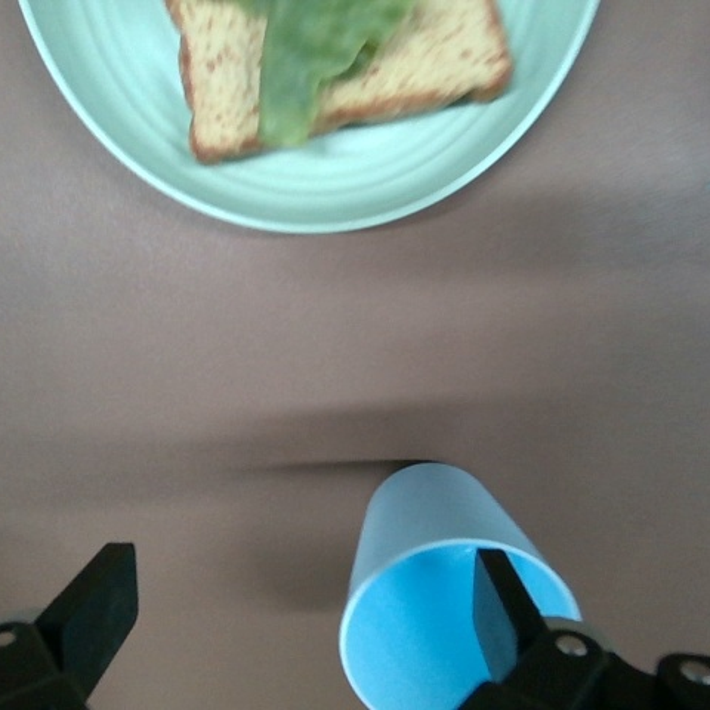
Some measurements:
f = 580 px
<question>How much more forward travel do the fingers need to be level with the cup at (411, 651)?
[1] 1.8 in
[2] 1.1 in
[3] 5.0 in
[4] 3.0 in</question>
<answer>[1]</answer>
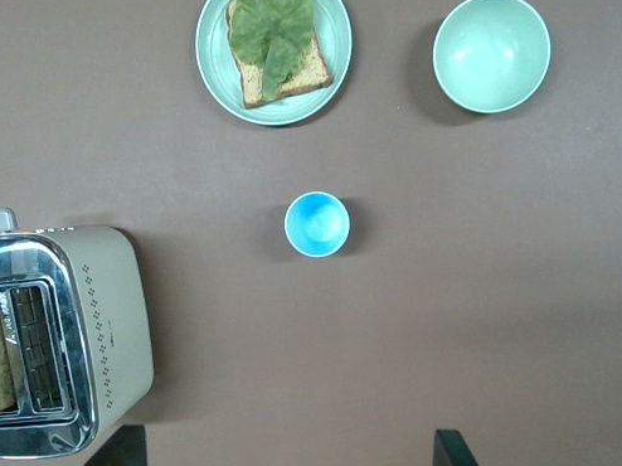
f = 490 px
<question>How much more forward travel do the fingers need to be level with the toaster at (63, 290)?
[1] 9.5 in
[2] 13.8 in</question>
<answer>[2]</answer>
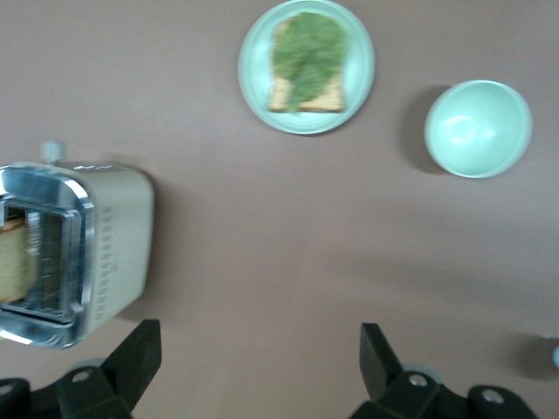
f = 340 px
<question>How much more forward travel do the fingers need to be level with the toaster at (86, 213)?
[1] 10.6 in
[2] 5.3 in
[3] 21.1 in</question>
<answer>[1]</answer>
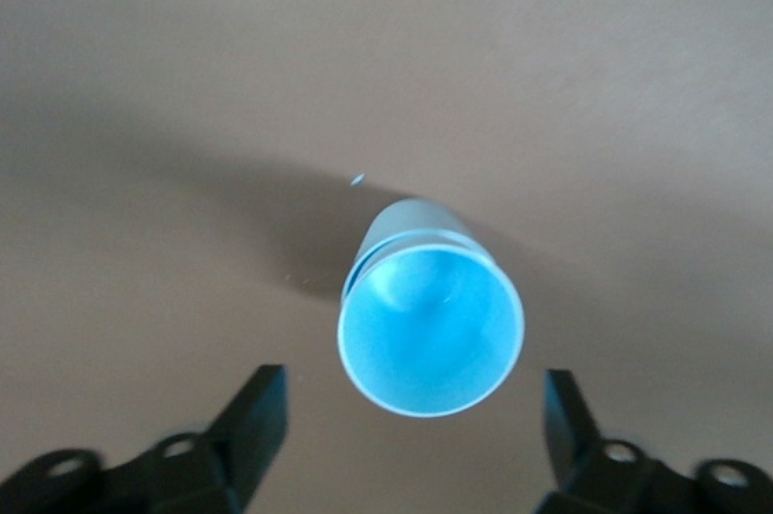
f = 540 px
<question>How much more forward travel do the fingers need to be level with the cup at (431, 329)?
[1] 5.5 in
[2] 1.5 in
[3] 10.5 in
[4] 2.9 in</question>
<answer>[1]</answer>
